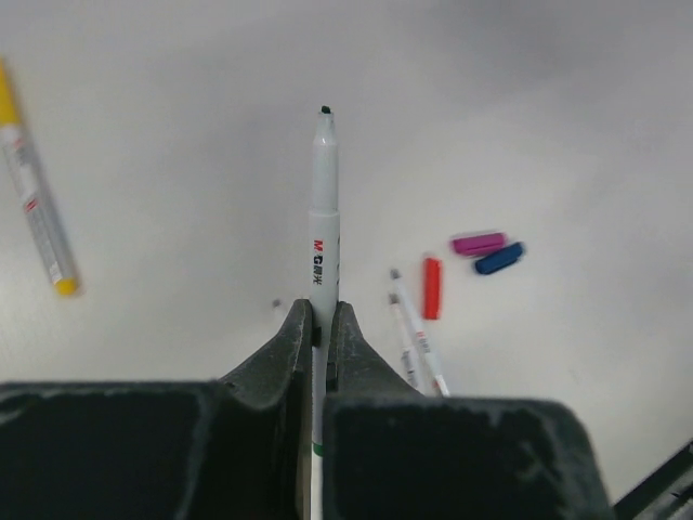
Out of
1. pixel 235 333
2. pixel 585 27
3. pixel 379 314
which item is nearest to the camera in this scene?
pixel 235 333

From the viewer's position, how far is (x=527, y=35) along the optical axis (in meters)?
0.358

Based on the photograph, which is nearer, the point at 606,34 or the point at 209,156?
the point at 209,156

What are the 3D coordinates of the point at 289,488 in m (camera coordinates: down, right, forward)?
(0.036, -0.009, 0.068)

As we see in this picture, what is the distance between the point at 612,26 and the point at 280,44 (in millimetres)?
314

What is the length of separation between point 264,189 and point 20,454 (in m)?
0.254

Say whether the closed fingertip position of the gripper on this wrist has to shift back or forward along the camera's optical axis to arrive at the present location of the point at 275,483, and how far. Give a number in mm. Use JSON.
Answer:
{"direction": "back", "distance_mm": 89}

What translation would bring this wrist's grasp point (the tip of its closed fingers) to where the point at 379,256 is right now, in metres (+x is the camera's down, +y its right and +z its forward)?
(-0.023, 0.022, 0.141)

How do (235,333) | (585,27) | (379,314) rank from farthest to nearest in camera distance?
(585,27), (379,314), (235,333)

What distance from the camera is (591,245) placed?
1.127 ft

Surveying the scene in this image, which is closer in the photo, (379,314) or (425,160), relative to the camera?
(379,314)

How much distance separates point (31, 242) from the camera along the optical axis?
23.4 cm

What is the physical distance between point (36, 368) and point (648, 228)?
1.507 feet

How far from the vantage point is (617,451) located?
0.322m

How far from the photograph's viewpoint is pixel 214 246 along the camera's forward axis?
26.2cm

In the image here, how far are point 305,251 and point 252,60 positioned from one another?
0.136m

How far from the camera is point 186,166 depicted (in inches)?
10.40

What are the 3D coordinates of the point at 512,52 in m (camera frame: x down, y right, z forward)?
(-0.176, 0.140, 0.351)

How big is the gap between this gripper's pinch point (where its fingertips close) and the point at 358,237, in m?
0.144

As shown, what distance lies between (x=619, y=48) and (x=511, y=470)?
1.577ft

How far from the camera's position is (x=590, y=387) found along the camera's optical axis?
32.3 cm

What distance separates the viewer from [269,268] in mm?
269

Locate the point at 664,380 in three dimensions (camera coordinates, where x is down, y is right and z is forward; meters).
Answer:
(0.097, 0.263, 0.345)

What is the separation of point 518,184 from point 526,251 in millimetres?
54

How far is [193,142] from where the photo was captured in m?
0.268

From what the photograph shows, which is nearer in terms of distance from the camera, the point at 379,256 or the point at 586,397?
the point at 379,256

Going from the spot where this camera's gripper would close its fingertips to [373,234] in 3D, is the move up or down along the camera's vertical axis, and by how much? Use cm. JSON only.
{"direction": "up", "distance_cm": 3.8}
